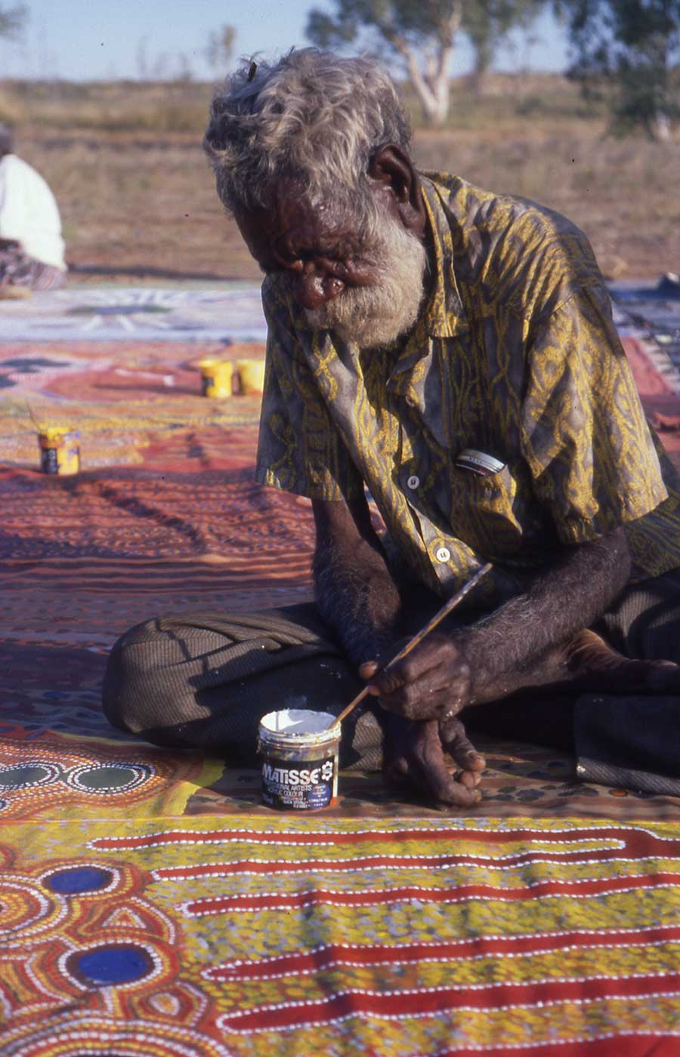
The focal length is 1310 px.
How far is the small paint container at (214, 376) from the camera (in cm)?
712.5
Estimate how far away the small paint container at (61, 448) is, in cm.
568.8
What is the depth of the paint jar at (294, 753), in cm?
252.3
